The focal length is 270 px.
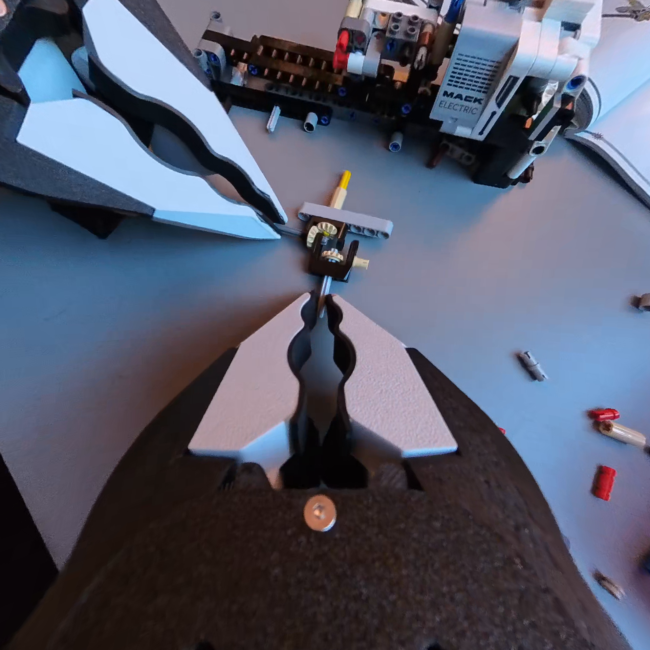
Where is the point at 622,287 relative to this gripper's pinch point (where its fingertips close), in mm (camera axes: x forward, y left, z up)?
(6, -173, 6)

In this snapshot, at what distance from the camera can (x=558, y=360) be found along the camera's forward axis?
14.9 cm

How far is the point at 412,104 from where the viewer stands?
14.7cm

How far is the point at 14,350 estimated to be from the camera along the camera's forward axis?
0.481ft

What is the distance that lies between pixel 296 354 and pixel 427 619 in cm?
7.2

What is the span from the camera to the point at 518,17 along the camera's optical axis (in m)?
0.12

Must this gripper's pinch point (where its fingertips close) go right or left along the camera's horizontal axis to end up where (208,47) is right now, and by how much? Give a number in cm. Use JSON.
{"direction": "left", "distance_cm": 6.9}

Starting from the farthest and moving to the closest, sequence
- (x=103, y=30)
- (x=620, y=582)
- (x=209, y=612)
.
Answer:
(x=620, y=582) → (x=103, y=30) → (x=209, y=612)

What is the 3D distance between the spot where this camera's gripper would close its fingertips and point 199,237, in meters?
0.08

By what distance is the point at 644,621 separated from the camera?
0.12m

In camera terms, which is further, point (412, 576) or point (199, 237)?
point (199, 237)

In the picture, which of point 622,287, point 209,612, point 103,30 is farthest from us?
point 622,287

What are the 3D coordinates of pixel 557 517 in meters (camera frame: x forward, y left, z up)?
(0.132, -0.113, -0.093)

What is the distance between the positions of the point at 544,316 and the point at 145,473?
19.2cm

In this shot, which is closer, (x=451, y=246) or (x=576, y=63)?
(x=576, y=63)

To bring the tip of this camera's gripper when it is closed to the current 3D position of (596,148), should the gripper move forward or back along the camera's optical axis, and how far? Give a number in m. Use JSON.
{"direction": "forward", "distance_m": 0.019}

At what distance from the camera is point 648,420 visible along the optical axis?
0.14 m

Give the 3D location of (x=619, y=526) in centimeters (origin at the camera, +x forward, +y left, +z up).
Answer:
(13.2, -14.2, -9.7)

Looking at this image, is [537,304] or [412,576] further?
[537,304]

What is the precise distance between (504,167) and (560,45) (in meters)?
0.05

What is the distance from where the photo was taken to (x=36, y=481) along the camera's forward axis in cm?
13.3

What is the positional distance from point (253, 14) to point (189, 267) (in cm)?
20.1

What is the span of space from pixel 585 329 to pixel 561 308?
1.7cm

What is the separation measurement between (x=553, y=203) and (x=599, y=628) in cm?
20.3

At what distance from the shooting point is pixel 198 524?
0.158 feet

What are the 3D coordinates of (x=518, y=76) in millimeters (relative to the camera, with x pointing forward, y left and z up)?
(117, -83, 106)

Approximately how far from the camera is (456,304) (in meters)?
0.15
